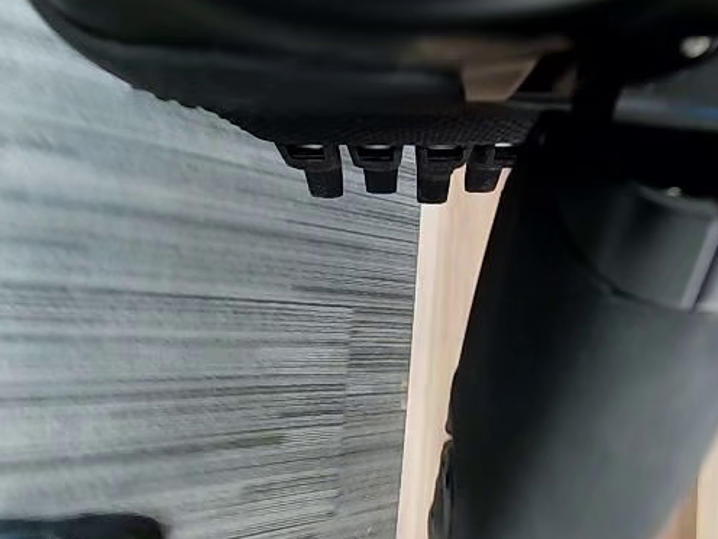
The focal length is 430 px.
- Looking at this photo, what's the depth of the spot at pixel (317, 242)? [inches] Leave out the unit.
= 26.4
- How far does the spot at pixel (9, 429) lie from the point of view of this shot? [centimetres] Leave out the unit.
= 50.6
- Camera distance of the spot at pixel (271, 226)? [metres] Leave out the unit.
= 0.638
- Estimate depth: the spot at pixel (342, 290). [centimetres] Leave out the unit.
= 68.9
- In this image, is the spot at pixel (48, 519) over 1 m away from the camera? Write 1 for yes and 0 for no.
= 0
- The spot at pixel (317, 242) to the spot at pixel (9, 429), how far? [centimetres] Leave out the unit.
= 40.8
